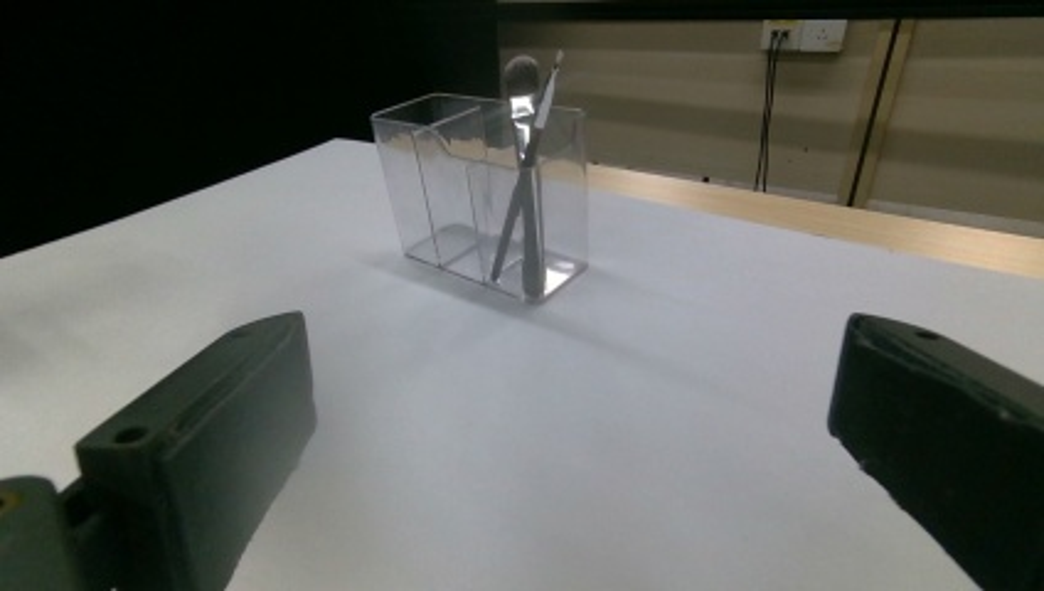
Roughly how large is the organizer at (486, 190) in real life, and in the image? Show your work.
Real size: about 12.0 cm
Edges: (480, 97), (480, 281)
Size in the image = 281 - 97 = 184 px
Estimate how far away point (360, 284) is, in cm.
36.1
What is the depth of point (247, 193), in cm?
53.2
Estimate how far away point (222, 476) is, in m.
0.064
